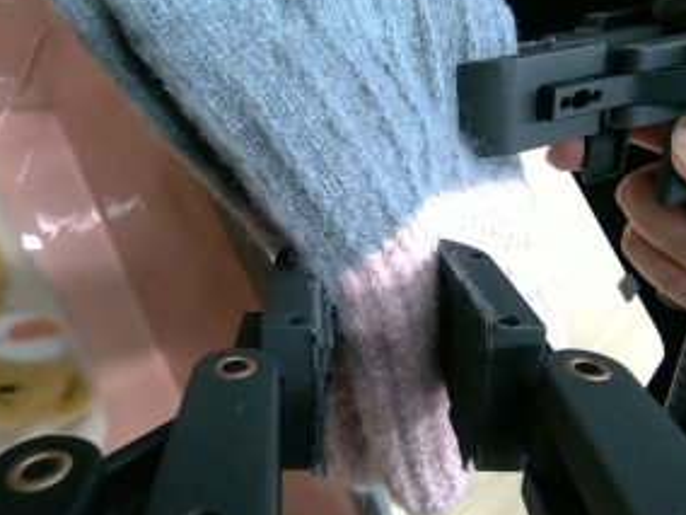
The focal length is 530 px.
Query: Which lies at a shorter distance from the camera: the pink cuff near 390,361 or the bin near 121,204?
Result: the pink cuff
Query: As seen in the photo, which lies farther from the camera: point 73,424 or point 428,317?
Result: point 73,424
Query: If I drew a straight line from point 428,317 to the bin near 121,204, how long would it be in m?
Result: about 0.178 m
